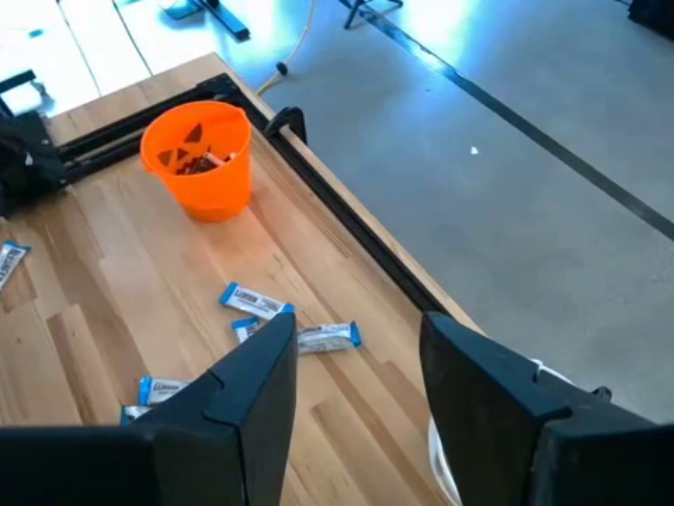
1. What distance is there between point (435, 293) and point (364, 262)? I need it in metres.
~0.10 metres
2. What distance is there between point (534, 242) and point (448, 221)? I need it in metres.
~0.32 metres
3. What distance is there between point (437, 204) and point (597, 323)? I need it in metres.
~0.69 metres
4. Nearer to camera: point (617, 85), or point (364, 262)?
point (364, 262)
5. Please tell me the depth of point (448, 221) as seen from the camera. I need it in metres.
~1.75 metres
